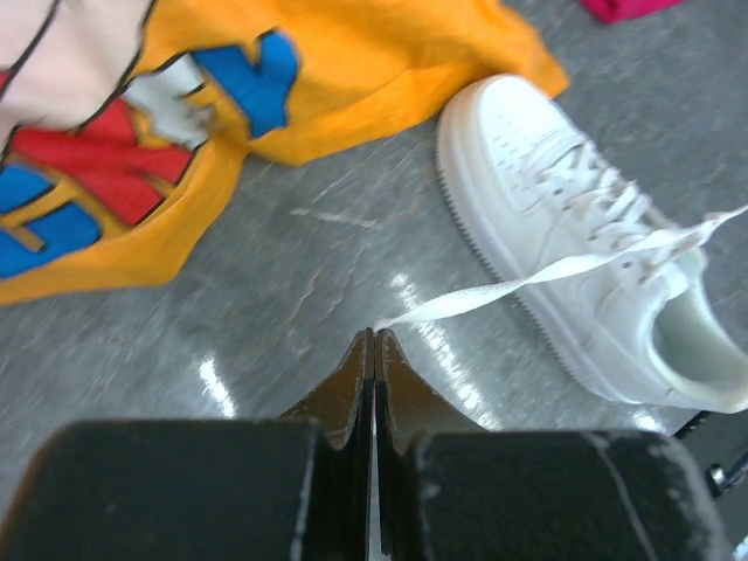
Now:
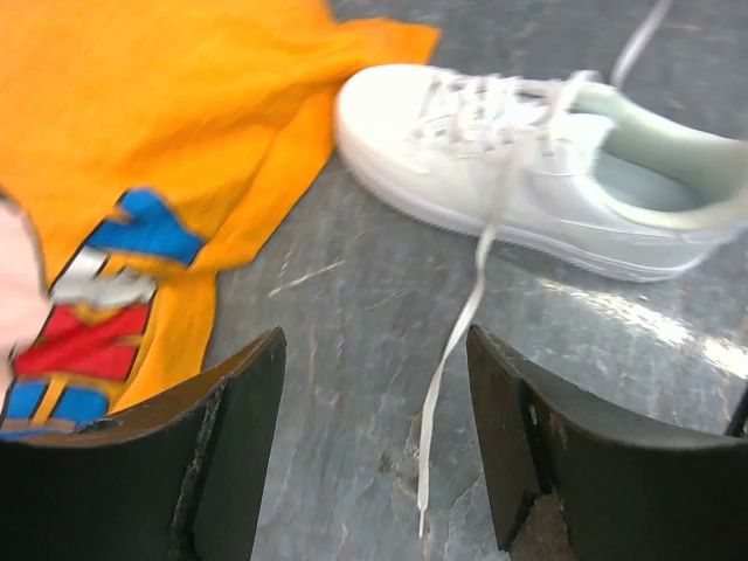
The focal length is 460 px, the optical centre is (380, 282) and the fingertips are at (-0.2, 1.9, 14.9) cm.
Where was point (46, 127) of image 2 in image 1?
out of view
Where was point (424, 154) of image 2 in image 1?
[529, 197]
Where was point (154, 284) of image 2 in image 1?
[207, 135]
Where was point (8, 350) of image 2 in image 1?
[36, 117]
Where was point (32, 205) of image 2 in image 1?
out of view
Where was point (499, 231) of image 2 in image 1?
[525, 290]
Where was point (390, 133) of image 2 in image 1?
[512, 156]
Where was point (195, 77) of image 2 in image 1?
out of view
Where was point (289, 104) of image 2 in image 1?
[445, 55]
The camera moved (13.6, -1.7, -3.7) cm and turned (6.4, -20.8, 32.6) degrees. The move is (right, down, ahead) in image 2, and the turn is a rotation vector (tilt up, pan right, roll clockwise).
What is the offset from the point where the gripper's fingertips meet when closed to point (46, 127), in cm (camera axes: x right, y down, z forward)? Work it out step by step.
Match in image 1: out of view, so can't triangulate
Estimated depth ≈ 27.4 cm
Right of the camera ≈ -20.2 cm
Down from the camera ≈ -9.3 cm
From the fingertips = (right, down, depth) − fingertips = (-20.2, -9.3, 27.4) − (-0.2, 1.9, 14.9) = (-20.0, -11.2, 12.5) cm
Between the fingers? no
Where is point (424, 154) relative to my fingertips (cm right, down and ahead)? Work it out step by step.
Match in image 1: (529, 197)
Lens distortion: small
With the camera's turn undone = (529, 197) rotated by (-6.4, 20.8, -32.6) degrees = (658, 109)
Shift in x = 658 − 424 = 234 px
Pixels from centre = 658 − 380 = 278 px
Depth = (focal length × move right − pixels from centre × move ahead) ÷ shift = (460 × 13.6 − 278 × (-3.7)) ÷ 234 = (6256 − (-1028.6)) ÷ 234 = 7284.6 ÷ 234 = 31.1 cm
Right of the camera = (x − centre x) × depth ÷ focal length = (424 − 380) × 31.1 ÷ 460 = 3.0 cm
Down from the camera = (y − centre y) × depth ÷ focal length = (154 − 282) × 31.1 ÷ 460 = -8.7 cm
From the fingertips = (right, down, depth) − fingertips = (3.0, -8.7, 31.1) − (-0.2, 1.9, 14.9) = (3.2, -10.6, 16.2) cm
Between the fingers? no
